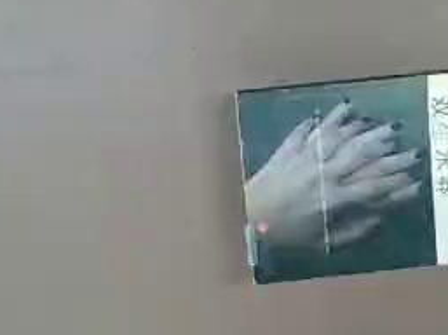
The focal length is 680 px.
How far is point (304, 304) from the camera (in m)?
0.620
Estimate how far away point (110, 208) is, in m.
0.604
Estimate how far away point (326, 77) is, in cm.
58.3
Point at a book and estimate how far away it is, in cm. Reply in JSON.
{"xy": [361, 180], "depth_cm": 57.5}
